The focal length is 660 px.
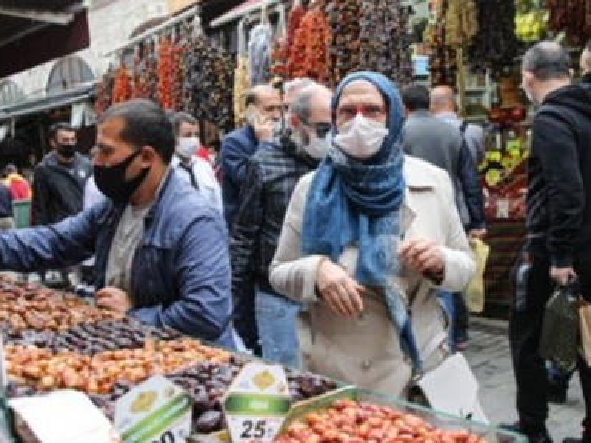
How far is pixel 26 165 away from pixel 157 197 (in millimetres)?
18899

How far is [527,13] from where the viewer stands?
6868mm

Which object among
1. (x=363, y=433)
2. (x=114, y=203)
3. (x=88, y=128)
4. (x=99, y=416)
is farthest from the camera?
(x=88, y=128)

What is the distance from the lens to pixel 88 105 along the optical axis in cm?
1400

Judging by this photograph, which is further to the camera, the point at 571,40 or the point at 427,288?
the point at 571,40

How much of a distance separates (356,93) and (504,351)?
3.93 meters

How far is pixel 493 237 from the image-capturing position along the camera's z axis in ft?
21.5

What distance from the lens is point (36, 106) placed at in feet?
52.5

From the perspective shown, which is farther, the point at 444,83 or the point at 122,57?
the point at 122,57

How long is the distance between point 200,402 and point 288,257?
1.03 m

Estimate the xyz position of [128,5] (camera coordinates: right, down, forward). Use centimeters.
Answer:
(-457, -591, 1792)

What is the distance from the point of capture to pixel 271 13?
7013 mm

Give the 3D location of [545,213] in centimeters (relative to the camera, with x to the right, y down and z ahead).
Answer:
(130, -4, 343)

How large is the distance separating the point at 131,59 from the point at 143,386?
374 inches

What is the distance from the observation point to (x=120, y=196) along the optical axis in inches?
107

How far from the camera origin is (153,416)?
144 centimetres

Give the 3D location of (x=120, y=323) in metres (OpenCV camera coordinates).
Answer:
(-0.68, 0.40, 2.54)

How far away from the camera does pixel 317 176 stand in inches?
99.3

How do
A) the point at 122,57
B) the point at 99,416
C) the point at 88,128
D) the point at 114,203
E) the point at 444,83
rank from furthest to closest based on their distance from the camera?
the point at 88,128, the point at 122,57, the point at 444,83, the point at 114,203, the point at 99,416

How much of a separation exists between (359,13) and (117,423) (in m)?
5.12

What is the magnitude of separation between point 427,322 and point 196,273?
0.92 meters

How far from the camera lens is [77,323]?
2591mm

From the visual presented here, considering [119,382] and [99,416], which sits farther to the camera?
[119,382]
